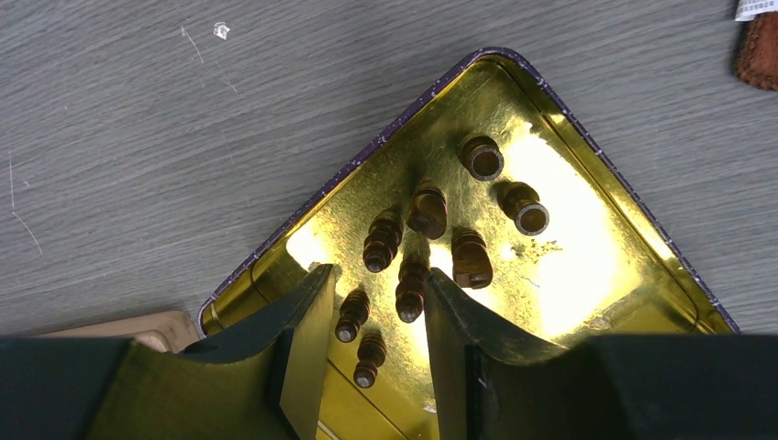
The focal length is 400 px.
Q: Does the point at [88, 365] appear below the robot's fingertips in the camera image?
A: yes
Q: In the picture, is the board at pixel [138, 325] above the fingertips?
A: no
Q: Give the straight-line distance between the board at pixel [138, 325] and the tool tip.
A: ~6.7 in
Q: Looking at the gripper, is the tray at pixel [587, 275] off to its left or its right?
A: right
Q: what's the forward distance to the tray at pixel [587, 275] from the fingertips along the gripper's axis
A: ~0.9 in
